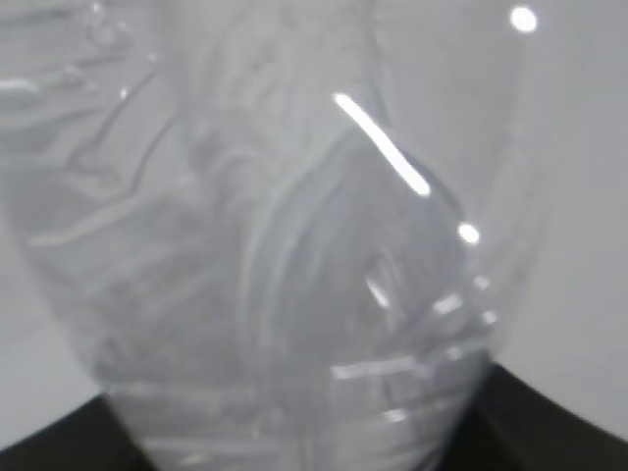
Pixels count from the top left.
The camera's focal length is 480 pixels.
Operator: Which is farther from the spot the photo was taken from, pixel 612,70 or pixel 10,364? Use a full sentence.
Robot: Given pixel 612,70 and pixel 10,364, the farther one from the lens is pixel 612,70.
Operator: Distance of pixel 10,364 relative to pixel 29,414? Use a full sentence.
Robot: The distance separating pixel 29,414 and pixel 10,364 is roughly 0.033 metres.
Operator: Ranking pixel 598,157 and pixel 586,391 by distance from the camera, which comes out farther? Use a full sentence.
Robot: Comparing pixel 598,157 with pixel 586,391, the object at greater depth is pixel 598,157.
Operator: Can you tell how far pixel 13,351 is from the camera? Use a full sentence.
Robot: The depth of pixel 13,351 is 0.300 metres.
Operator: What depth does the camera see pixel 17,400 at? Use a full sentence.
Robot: The image puts pixel 17,400 at a depth of 0.296 metres.
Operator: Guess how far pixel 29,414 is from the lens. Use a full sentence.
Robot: The image puts pixel 29,414 at a depth of 0.298 metres.
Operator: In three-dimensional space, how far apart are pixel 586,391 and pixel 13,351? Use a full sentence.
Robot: The direct distance between pixel 586,391 and pixel 13,351 works out to 0.342 metres.
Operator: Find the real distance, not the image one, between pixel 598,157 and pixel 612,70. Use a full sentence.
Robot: The distance from pixel 598,157 to pixel 612,70 is 0.073 metres.
